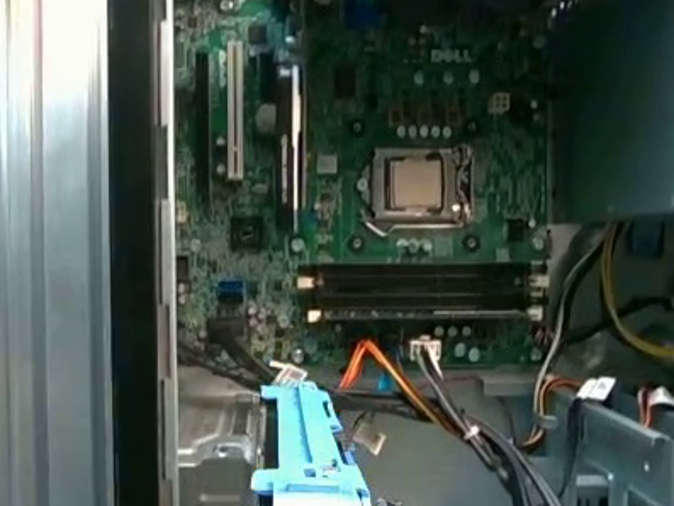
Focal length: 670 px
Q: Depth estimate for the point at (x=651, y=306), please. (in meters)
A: ~0.472 meters
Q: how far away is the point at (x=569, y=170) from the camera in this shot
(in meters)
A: ~0.444 meters
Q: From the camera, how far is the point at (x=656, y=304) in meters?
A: ~0.472 meters
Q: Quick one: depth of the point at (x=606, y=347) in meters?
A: ~0.469 meters
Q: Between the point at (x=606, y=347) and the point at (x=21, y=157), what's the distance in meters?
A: ~0.415 meters
